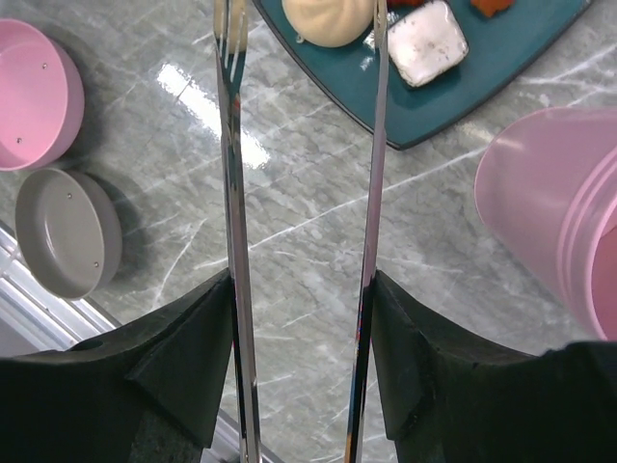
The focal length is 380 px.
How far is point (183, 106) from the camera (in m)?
0.29
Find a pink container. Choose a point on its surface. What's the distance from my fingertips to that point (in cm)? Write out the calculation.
Where the fingertips would meet: pixel (302, 276), depth ≈ 14.9 cm
Pink container: pixel (41, 89), depth ≈ 29.9 cm
Forward = object depth − fingertip depth = 29.9 − 14.9 = 15.0 cm
Right of the fingertips ≈ -21.3 cm
Down from the fingertips ≈ -13.0 cm
Distance = √(forward² + right² + down²) = √(15.0² + (-21.3)² + (-13.0)²) = 29.1 cm
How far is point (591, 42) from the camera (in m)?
0.24
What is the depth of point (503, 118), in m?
0.26
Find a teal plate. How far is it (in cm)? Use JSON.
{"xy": [506, 42], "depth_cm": 23.4}
